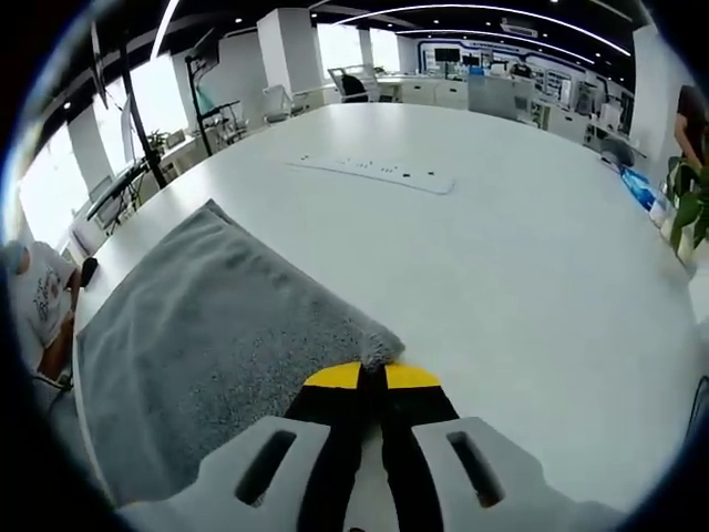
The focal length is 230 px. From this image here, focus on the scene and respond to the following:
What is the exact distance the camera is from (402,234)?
0.208m

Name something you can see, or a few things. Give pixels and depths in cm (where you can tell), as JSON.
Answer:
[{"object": "towel", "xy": [211, 333], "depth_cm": 14.1}, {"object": "power strip", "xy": [377, 170], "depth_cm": 30.8}, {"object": "person", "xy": [33, 299]}, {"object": "table", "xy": [499, 255], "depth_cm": 17.8}]

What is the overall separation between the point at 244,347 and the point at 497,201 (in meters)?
0.283

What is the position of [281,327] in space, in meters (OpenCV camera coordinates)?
(-0.056, 0.046, 0.142)

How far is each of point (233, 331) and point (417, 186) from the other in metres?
0.243

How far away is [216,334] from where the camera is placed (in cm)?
14.0

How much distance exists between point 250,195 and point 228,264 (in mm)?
157

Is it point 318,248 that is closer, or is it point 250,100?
point 318,248

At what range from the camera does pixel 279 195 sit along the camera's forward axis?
0.291 metres

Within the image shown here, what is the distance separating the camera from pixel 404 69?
179.30 inches

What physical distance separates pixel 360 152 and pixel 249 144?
1.389 ft

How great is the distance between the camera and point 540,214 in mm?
212

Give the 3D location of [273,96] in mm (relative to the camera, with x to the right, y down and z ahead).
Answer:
(-1328, -2281, 2534)

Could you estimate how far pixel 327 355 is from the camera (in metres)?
0.125

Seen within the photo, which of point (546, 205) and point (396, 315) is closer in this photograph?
point (396, 315)

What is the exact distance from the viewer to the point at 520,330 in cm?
12.9

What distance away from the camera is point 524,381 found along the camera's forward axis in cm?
10.5

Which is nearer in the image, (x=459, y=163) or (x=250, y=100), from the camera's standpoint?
(x=459, y=163)
